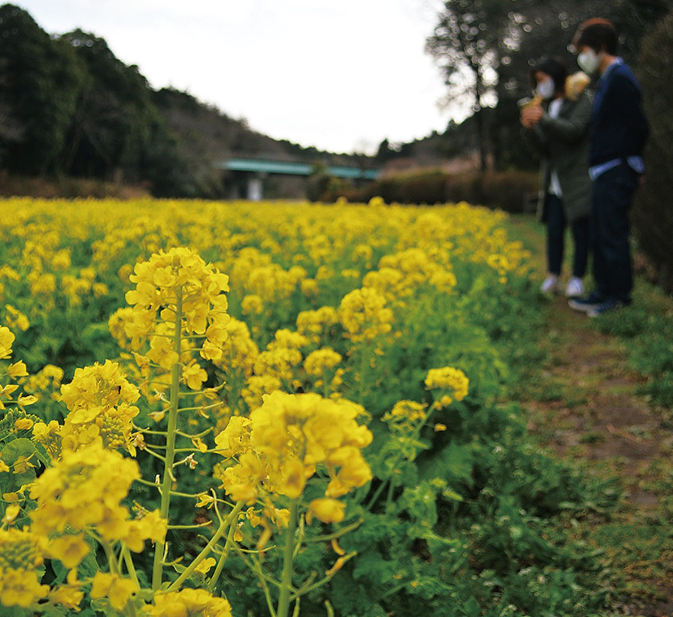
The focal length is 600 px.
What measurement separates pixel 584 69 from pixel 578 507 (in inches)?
196

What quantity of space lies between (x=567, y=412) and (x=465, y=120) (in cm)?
3657

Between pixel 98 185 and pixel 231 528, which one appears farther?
pixel 98 185

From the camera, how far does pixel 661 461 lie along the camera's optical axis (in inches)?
123

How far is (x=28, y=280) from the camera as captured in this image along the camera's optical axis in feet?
11.4

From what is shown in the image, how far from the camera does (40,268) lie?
3.81 metres

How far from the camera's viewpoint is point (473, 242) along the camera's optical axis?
6879 mm

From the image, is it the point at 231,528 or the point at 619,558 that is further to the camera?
the point at 619,558

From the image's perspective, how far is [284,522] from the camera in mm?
1001

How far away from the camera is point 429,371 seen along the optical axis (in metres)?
2.16

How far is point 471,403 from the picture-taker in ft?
10.3

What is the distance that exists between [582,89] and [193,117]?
51785 millimetres

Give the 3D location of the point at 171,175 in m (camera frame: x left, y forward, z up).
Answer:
(10.45, 38.25, 8.48)

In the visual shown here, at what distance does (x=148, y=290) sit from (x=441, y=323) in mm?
2447

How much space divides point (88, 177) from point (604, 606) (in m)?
35.7

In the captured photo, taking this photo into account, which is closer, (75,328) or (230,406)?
(230,406)

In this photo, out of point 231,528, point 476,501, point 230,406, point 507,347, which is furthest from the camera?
point 507,347

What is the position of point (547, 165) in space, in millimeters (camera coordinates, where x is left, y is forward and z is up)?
(-2465, 7031, 1669)

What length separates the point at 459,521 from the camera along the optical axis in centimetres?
255

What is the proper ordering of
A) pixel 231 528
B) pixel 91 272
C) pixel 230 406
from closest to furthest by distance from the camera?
pixel 231 528 → pixel 230 406 → pixel 91 272

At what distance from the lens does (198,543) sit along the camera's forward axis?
208cm

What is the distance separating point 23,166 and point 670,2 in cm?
2702

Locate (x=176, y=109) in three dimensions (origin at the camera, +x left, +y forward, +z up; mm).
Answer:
(13656, 51375, 16980)
